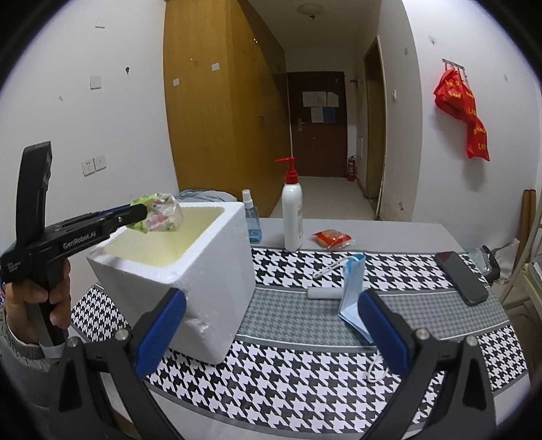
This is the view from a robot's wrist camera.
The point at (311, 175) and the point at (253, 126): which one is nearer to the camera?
point at (253, 126)

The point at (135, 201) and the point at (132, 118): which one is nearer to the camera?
point at (135, 201)

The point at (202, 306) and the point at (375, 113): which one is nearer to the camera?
point at (202, 306)

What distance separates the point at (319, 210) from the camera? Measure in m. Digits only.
2.47

